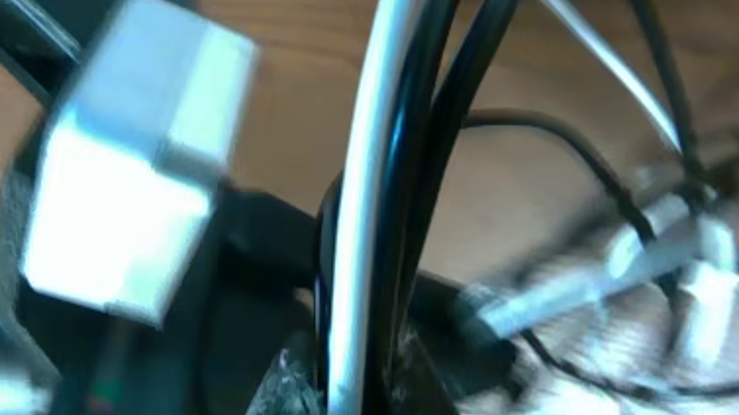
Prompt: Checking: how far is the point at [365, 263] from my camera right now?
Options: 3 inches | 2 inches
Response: 3 inches

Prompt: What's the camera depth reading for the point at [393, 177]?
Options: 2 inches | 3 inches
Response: 3 inches

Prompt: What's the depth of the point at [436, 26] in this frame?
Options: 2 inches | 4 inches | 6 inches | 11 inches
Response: 4 inches

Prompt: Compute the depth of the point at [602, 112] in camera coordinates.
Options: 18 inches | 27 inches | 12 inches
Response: 12 inches

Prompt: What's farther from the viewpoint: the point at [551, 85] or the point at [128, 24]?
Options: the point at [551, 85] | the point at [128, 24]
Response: the point at [551, 85]

